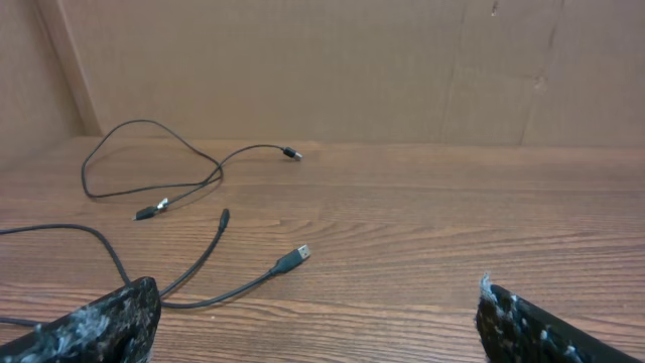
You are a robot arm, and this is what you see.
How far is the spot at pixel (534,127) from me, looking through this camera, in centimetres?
58.4
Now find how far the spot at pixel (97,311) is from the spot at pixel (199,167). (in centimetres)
49.8
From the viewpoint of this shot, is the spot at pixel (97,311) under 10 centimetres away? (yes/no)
yes
